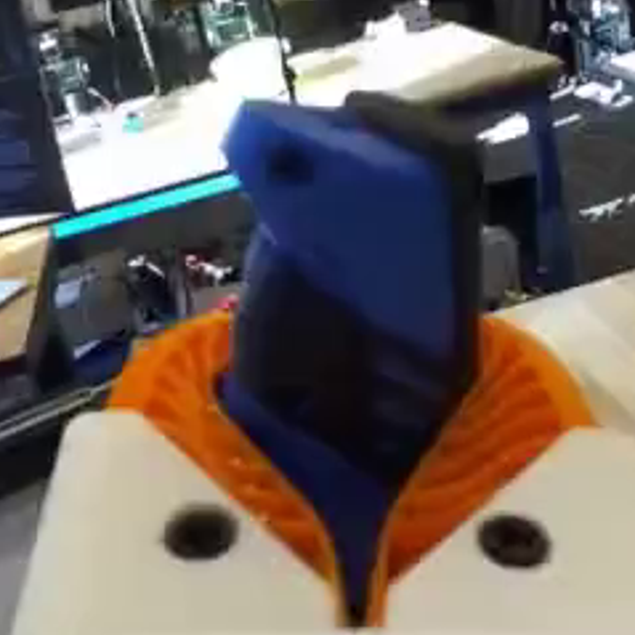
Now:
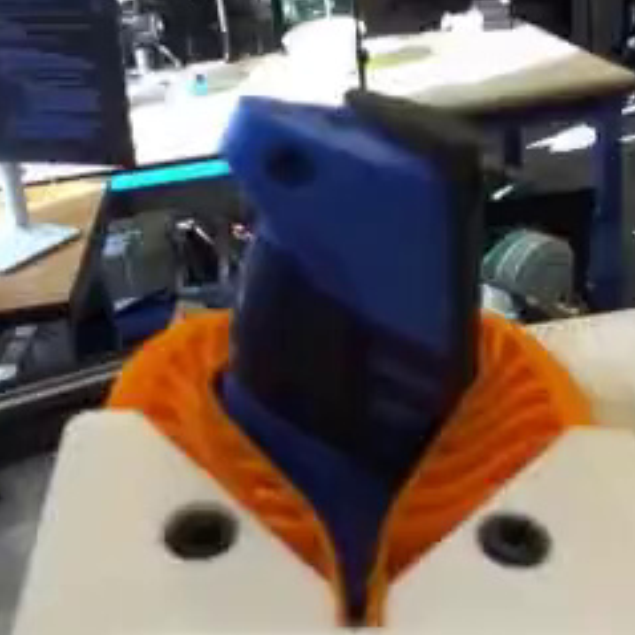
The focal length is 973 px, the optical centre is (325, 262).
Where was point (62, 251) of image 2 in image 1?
[12, 305]
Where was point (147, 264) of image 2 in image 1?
[103, 306]
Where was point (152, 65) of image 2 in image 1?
[83, 108]
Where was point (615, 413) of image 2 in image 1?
hidden
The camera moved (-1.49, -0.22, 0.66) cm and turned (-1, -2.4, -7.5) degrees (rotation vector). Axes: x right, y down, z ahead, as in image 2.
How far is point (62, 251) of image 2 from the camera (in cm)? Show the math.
In image 1: (12, 305)
Lens distortion: small
Corrected for the turn = (12, 305) rotated by (1, 2.4, 7.5) degrees = (55, 250)
Shift in x = 55 − 62 = -7 px, too small to triangulate
Estimated depth ≈ 162.4 cm
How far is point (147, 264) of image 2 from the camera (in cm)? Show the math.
In image 1: (103, 306)
Lens distortion: small
Corrected for the turn = (103, 306) rotated by (1, 2.4, 7.5) degrees = (143, 262)
Shift in x = 143 − 147 = -4 px, too small to triangulate
Estimated depth ≈ 262.4 cm
